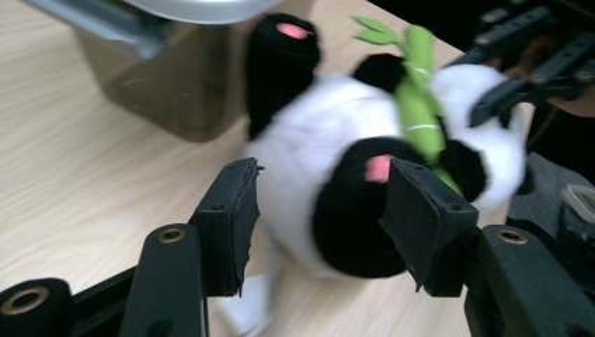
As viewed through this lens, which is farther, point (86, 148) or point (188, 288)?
point (86, 148)

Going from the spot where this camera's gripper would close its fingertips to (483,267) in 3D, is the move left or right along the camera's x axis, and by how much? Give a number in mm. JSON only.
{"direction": "right", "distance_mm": 31}

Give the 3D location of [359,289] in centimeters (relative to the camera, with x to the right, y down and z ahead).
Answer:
(4.4, 8.7, 21.7)

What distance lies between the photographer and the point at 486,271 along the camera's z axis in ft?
0.21

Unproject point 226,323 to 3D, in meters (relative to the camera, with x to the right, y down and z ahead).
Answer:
(-0.044, 0.095, 0.187)

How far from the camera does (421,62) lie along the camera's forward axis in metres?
0.19

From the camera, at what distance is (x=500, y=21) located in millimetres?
229

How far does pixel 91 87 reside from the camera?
281 millimetres

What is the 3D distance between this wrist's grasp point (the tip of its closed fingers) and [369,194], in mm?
40

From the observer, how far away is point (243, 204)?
8.7 centimetres

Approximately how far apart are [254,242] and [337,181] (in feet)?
0.32

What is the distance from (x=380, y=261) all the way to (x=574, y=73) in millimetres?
172

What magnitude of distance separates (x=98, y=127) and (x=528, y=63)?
0.35 meters

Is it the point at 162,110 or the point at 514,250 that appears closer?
the point at 514,250

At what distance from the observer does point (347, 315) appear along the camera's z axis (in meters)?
0.20

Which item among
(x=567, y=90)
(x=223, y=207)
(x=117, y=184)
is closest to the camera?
(x=223, y=207)

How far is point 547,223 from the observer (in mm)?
1308

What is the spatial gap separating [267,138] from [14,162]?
0.19 m

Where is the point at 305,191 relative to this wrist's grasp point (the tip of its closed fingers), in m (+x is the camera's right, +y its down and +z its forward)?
(-0.005, 0.005, 0.055)

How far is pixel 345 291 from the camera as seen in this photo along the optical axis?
0.21m

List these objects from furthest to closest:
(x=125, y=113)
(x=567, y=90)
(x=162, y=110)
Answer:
(x=125, y=113)
(x=162, y=110)
(x=567, y=90)

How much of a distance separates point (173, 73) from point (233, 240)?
17.5cm

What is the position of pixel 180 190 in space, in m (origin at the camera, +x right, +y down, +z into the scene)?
(-0.091, 0.017, 0.235)

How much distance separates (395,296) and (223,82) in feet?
0.66

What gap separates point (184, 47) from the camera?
192mm

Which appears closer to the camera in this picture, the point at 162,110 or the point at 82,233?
the point at 82,233

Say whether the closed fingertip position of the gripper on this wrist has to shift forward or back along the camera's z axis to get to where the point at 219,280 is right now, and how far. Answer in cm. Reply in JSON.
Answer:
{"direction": "back", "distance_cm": 3.4}
